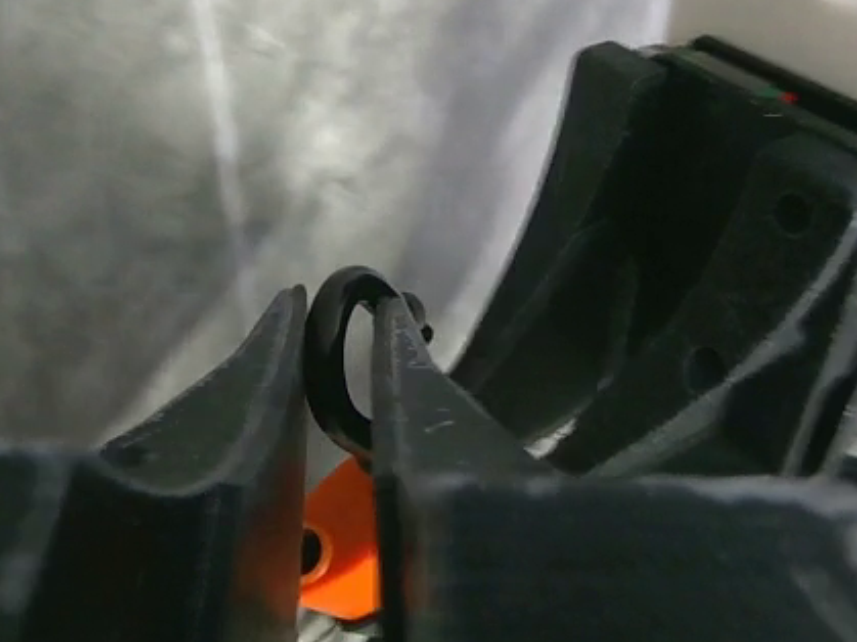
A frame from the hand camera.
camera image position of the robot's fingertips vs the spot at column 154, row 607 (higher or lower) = higher
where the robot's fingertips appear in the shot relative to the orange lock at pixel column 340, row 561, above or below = above
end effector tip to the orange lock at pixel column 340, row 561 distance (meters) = 0.049
